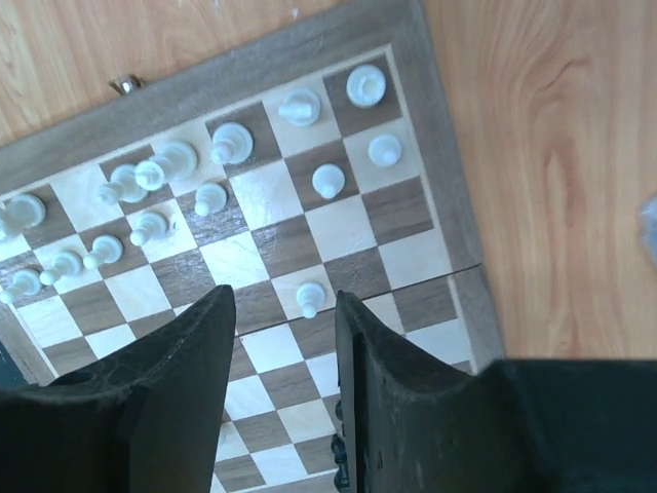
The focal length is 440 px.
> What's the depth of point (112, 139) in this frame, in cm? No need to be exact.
22
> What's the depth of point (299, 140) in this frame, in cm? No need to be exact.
22
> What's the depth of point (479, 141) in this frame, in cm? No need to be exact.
24
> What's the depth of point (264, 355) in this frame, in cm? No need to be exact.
26
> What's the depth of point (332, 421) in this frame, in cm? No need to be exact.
28
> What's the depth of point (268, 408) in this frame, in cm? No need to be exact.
28
